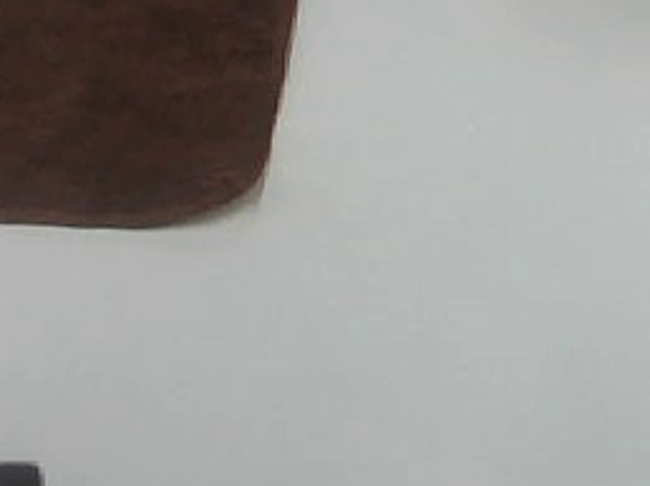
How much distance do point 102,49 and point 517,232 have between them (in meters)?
0.179

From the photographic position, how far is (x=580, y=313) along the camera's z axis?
414 millimetres

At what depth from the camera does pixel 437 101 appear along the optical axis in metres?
0.474

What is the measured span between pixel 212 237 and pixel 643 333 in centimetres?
15.0

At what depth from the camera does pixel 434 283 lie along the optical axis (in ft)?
1.393

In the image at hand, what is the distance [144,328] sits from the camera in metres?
0.419

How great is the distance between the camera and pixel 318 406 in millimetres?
398

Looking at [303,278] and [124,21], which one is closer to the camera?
[303,278]

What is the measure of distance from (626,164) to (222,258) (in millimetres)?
149

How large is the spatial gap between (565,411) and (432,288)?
0.206 ft

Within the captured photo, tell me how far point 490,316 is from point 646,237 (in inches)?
2.54

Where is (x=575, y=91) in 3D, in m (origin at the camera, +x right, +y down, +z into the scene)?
(0.096, -0.058, 0.474)

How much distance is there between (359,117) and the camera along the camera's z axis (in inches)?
18.54

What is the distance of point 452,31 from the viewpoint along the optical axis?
19.56 inches

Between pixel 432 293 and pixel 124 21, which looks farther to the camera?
pixel 124 21

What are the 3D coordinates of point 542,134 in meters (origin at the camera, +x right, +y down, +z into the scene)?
(0.081, -0.040, 0.462)

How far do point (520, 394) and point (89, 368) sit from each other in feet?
0.453

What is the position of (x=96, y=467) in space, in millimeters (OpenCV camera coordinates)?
(-69, 68, 391)

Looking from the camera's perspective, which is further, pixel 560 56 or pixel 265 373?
pixel 560 56

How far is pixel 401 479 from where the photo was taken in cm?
38.2

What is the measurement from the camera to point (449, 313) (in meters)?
0.417
